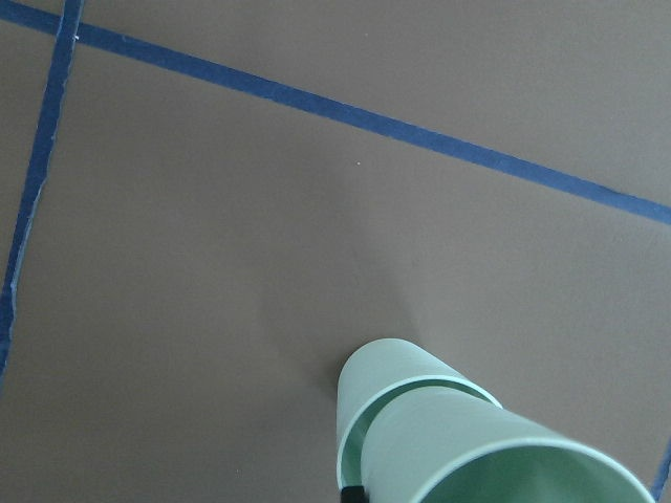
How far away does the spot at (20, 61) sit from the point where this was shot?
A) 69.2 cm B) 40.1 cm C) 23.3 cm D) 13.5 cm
C
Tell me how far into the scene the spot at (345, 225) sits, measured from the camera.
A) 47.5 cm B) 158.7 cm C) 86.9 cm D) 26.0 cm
D
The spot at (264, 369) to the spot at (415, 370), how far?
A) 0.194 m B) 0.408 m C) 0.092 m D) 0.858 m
C
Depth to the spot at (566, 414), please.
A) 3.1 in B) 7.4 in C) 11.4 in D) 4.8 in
C
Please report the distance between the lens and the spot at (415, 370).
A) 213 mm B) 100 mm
A
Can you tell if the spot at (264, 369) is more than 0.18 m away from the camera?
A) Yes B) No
A
